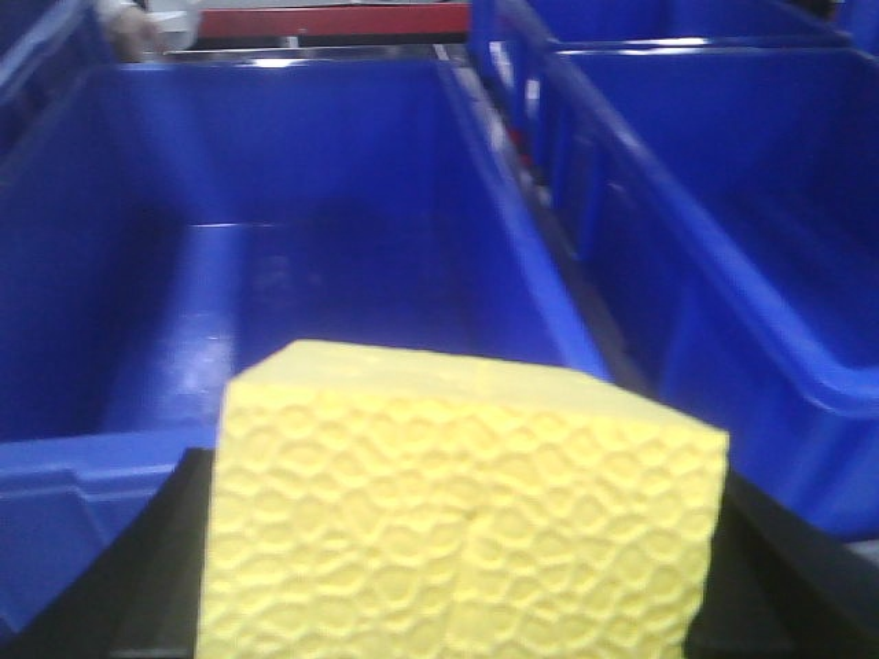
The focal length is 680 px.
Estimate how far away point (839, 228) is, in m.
0.73
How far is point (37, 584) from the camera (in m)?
0.32
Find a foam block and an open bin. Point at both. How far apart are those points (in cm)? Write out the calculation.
Foam block: pixel (460, 515), depth ≈ 7.9 cm
Open bin: pixel (345, 153), depth ≈ 70.5 cm
Difference in the image plane ≈ 20.9 cm
Depth difference = 70.5 − 7.9 = 62.6 cm
Distance = √(difference in the image plane² + depth difference²) = √(20.9² + 62.6²) = 66.0 cm
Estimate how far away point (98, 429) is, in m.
0.50
